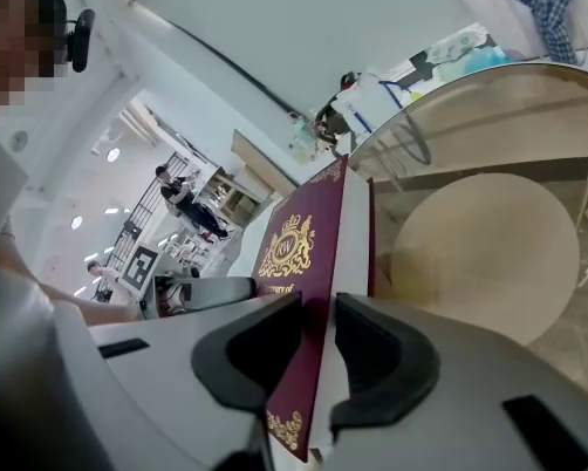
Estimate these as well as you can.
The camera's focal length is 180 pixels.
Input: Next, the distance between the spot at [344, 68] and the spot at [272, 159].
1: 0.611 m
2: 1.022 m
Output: 2: 1.022 m
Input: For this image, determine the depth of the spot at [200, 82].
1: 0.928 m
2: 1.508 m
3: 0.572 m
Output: 1: 0.928 m
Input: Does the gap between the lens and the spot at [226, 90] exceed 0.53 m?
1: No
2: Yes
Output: 2: Yes
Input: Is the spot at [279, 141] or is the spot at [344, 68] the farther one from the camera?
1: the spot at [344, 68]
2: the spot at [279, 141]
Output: 2: the spot at [279, 141]
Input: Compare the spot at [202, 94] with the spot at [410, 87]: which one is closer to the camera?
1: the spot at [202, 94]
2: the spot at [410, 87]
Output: 2: the spot at [410, 87]
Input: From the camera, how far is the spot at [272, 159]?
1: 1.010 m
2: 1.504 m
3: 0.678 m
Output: 2: 1.504 m
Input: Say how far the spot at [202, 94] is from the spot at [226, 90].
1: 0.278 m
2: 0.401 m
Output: 1: 0.278 m
